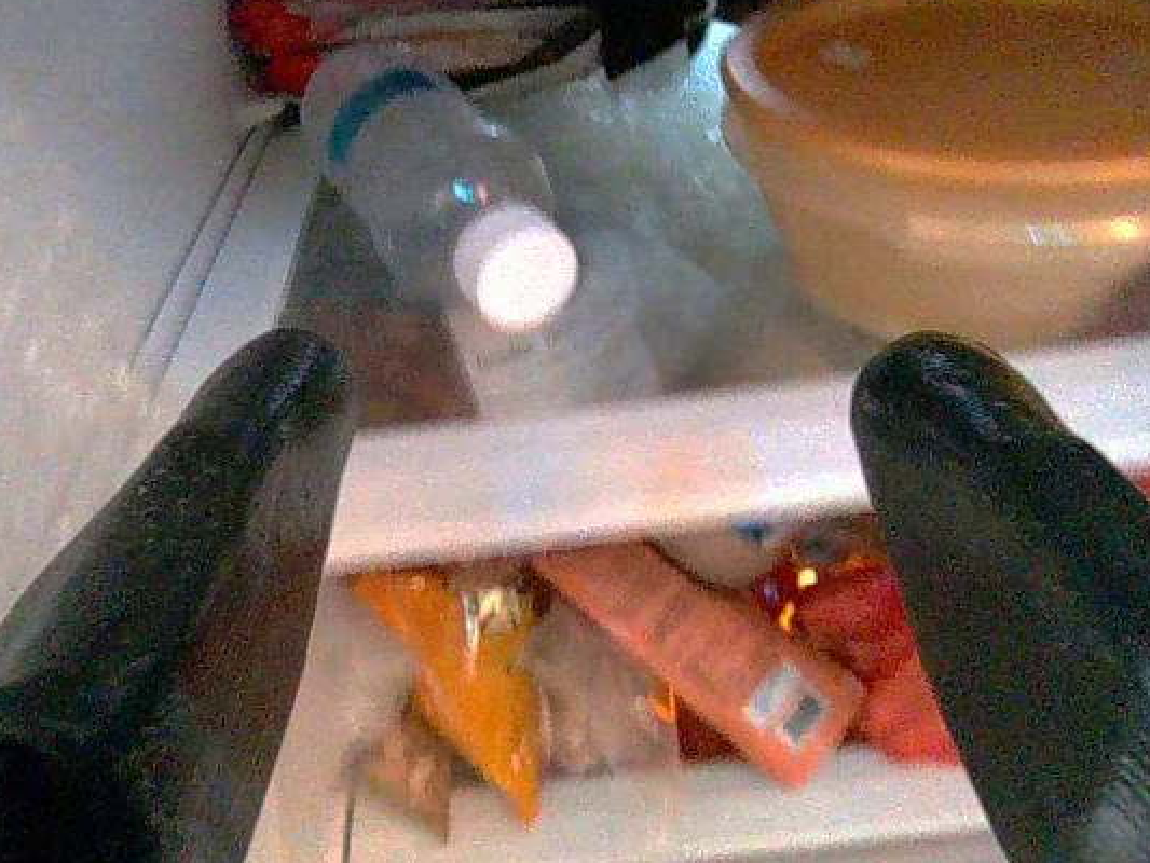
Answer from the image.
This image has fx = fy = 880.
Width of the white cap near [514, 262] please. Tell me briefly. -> 3.5 cm, roughly.
